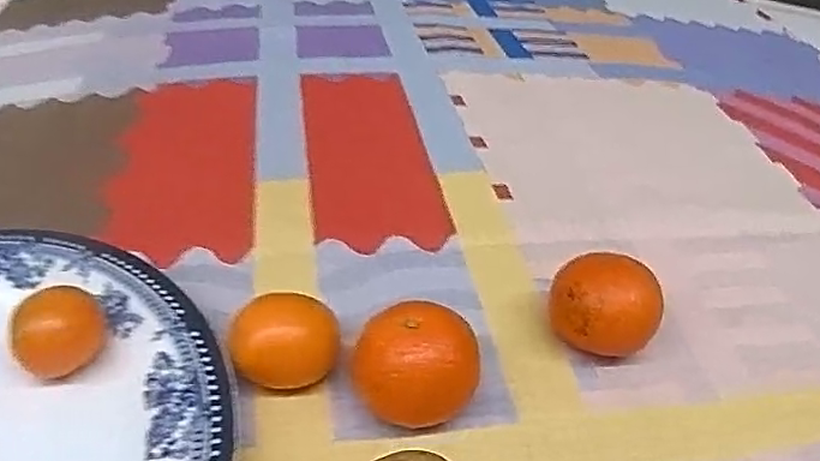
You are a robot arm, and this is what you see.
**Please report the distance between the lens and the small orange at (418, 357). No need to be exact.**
217 millimetres.

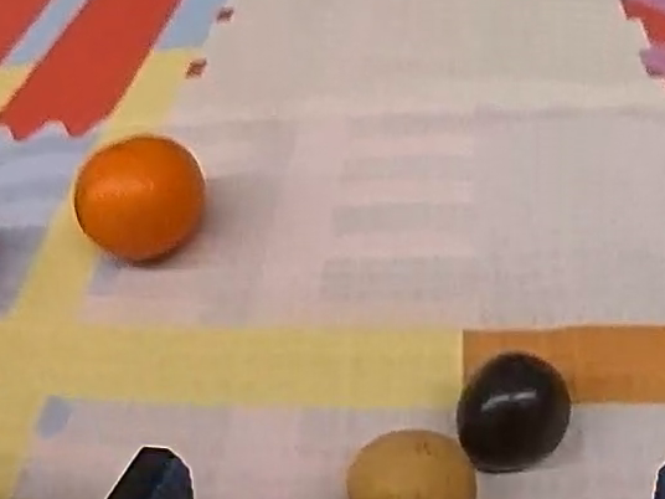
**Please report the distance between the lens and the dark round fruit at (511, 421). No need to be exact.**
162 millimetres.

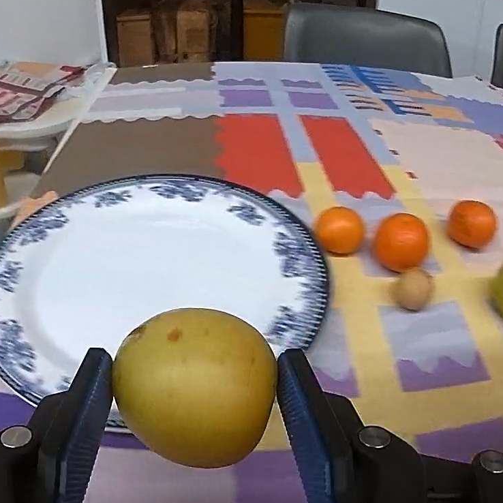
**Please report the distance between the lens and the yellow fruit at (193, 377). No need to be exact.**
100 millimetres.

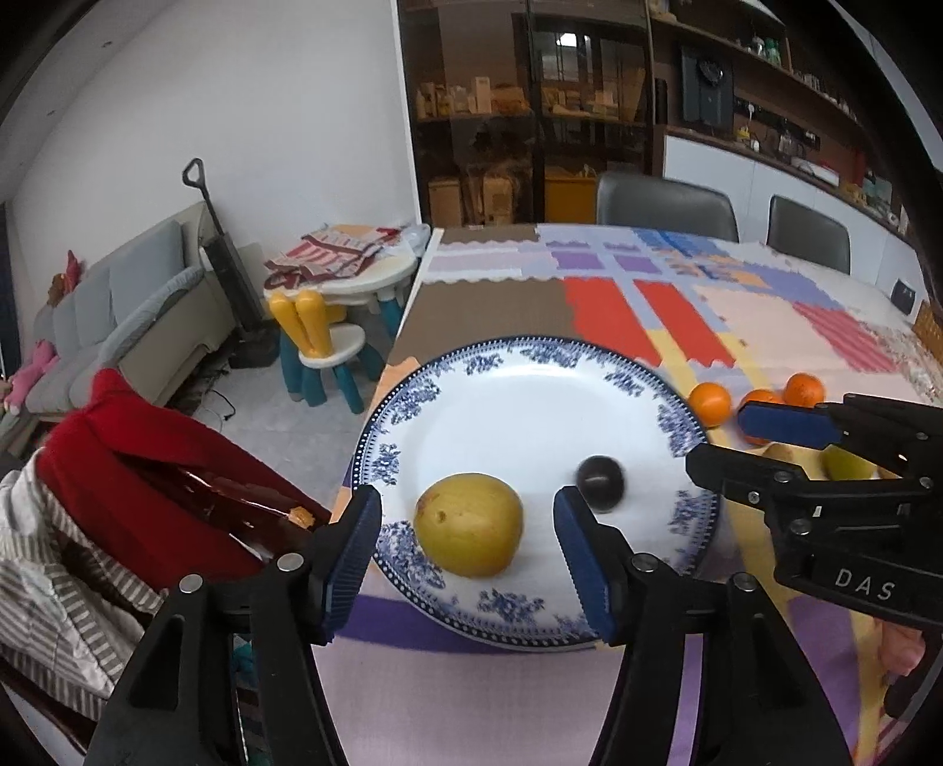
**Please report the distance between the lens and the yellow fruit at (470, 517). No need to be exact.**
137 millimetres.

